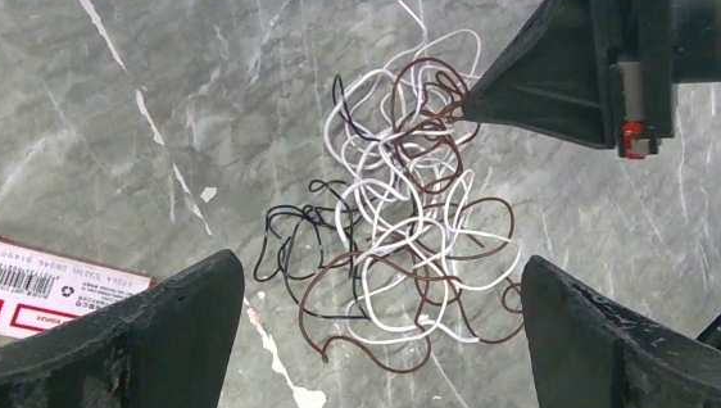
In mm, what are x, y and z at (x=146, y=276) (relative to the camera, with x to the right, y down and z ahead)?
(-105, 36, 282)

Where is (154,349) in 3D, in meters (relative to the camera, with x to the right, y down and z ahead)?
(-0.036, 0.025, 0.100)

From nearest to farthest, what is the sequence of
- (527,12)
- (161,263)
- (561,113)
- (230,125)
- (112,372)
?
(112,372) < (561,113) < (161,263) < (230,125) < (527,12)

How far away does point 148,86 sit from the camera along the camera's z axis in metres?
0.294

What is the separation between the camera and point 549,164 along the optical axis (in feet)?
1.242

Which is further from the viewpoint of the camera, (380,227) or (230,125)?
(380,227)

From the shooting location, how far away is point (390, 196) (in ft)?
1.093

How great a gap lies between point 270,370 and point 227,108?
0.142 metres

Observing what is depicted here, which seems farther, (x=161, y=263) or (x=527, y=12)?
(x=527, y=12)

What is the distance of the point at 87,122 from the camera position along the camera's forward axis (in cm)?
28.3

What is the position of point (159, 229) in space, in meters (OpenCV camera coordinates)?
(-0.101, 0.013, 0.288)

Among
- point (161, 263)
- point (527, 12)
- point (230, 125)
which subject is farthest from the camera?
point (527, 12)

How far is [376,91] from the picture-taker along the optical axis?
339 mm

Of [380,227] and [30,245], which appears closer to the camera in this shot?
[30,245]

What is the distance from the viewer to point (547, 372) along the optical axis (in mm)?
119

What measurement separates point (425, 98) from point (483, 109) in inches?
3.38

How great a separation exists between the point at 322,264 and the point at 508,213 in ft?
0.431

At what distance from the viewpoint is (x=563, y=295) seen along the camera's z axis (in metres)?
0.109

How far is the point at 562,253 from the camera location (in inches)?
14.68

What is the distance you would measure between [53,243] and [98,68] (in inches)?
3.51

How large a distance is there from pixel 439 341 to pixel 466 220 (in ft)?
0.254

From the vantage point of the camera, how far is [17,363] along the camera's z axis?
0.078 meters

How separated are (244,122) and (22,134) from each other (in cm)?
10.4
